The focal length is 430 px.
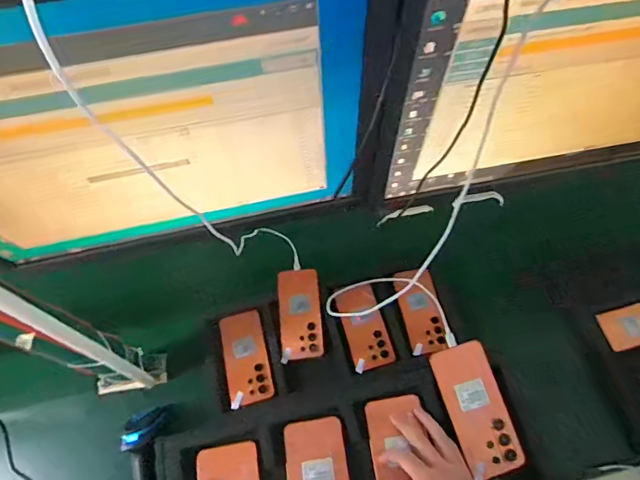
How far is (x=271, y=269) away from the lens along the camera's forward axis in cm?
86.3

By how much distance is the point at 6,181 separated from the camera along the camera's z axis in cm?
35.2

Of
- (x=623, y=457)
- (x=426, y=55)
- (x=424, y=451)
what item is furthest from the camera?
(x=623, y=457)

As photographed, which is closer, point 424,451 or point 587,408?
point 424,451

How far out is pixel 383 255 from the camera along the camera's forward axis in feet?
2.703

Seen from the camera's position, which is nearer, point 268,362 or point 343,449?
point 343,449

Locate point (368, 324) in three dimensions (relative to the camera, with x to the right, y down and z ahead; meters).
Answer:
(0.095, 0.163, 0.822)

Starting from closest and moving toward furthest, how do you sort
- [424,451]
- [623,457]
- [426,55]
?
[426,55], [424,451], [623,457]

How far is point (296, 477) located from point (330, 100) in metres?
0.474

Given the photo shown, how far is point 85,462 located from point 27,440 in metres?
0.098

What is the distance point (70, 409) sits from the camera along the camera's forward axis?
780 millimetres

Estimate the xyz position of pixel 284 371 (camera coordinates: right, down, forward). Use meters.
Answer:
(-0.062, 0.239, 0.790)

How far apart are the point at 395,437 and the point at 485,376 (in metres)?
0.147

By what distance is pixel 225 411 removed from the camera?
76.0 cm

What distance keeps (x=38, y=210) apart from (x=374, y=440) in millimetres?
462

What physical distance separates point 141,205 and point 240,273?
1.340 feet

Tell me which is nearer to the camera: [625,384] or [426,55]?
[426,55]

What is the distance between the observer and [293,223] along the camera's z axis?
2.833 feet

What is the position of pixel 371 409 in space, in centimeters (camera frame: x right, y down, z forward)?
(7.1, 22.9, 58.1)

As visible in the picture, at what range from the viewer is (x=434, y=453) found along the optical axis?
51.7cm

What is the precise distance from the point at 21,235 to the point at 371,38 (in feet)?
1.145

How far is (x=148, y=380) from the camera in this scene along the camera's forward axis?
80.4cm

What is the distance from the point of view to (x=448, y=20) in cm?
26.2
